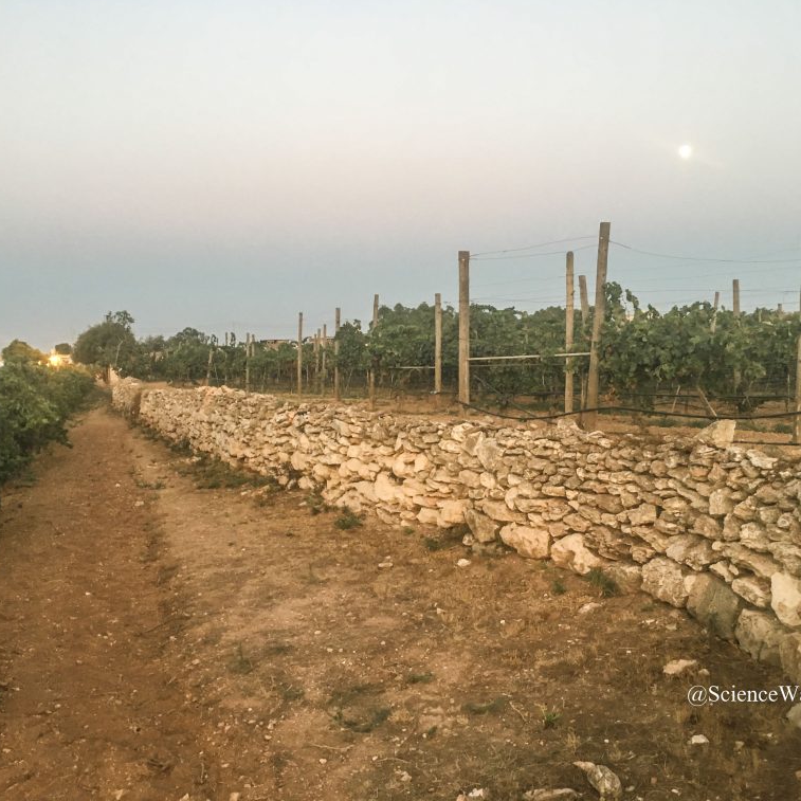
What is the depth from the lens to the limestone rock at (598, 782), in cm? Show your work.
Edges: (584, 760), (615, 800)
Physical span across the line of sight: about 26.5 cm
Apparent span = sqrt((615 - 584)^2 + (800 - 760)^2) = 51 px
Focal length: about 680 px
Distance = focal length * physical span / apparent span = 680 * 26.5 / 51 = 353.3 cm
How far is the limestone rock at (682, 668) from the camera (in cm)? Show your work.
Edges: (662, 670), (698, 665)
Physical span across the line of sight: about 23.8 cm
Apparent span = sqrt((698 - 662)^2 + (670 - 665)^2) = 36 px
Distance = focal length * physical span / apparent span = 680 * 23.8 / 36 = 449.6 cm
